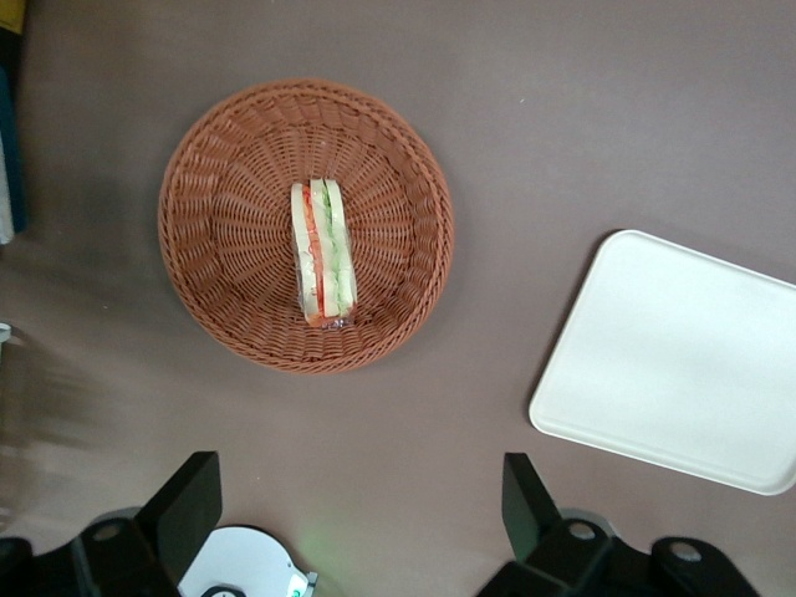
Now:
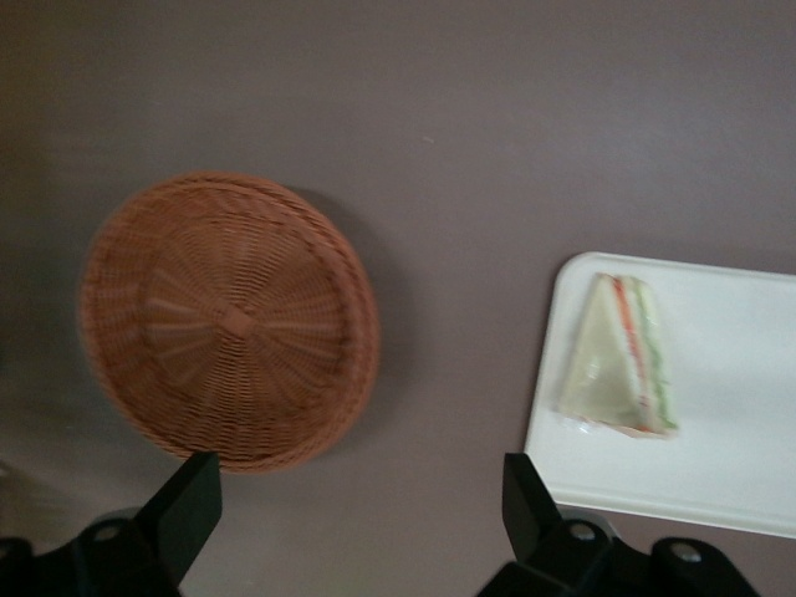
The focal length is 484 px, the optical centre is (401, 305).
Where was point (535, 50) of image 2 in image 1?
[631, 45]
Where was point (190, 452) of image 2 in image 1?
[242, 345]
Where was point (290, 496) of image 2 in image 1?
[317, 403]
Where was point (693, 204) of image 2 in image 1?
[717, 206]
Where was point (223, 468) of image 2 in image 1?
[271, 364]
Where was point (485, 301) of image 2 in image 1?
[535, 255]
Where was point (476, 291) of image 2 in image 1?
[530, 245]
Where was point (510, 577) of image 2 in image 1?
on the gripper
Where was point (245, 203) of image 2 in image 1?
[349, 120]
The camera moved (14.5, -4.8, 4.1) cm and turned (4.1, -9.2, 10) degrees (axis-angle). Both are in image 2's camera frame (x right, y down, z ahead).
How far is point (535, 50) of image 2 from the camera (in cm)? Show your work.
Same point in image 1: (631, 45)
Lens distortion: small
Corrected for the turn = (631, 45) rotated by (-4.1, 9.2, -10) degrees = (673, 24)
Shift in x = 673 - 535 = 138 px
Pixels from centre = 673 - 401 = 272 px
Depth = (focal length · move right - pixels from centre · move ahead) / shift = (484 · 14.5 - 272 · 4.1) / 138 = (7018 - 1115.2) / 138 = 5902.8 / 138 = 42.8 cm
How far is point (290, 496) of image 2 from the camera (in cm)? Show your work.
Same point in image 1: (317, 403)
Lens distortion: small
Corrected for the turn = (317, 403) rotated by (-4.1, 9.2, -10) degrees = (416, 445)
Shift in x = 416 - 290 = 126 px
Pixels from centre = 416 - 401 = 15 px
Depth = (focal length · move right - pixels from centre · move ahead) / shift = (484 · 14.5 - 15 · 4.1) / 126 = (7018 - 61.5) / 126 = 6956.5 / 126 = 55.2 cm
